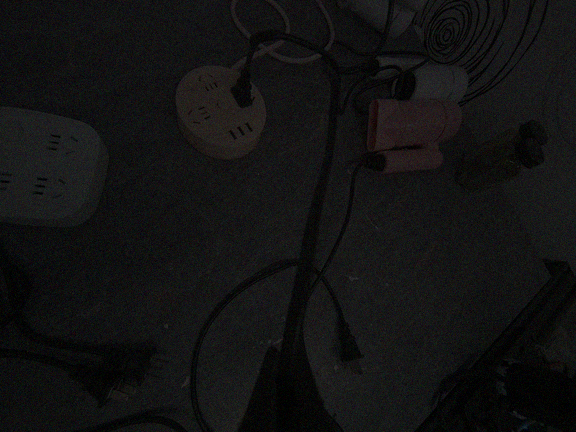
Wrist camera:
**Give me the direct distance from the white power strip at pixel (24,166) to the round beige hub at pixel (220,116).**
~0.186 m.

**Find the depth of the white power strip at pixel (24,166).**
~0.213 m.

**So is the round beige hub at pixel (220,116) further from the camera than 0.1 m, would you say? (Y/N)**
Y.

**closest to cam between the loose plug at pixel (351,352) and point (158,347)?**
Point (158,347).

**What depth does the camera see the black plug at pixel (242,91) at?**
~0.291 m.

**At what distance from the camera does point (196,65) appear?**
~0.333 m.

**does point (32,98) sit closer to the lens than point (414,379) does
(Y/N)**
Y.

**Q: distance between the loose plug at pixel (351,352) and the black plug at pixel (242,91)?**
~0.314 m.

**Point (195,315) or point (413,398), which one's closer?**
Point (195,315).

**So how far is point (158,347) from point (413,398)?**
~0.316 m.

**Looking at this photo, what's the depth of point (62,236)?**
~0.233 m.

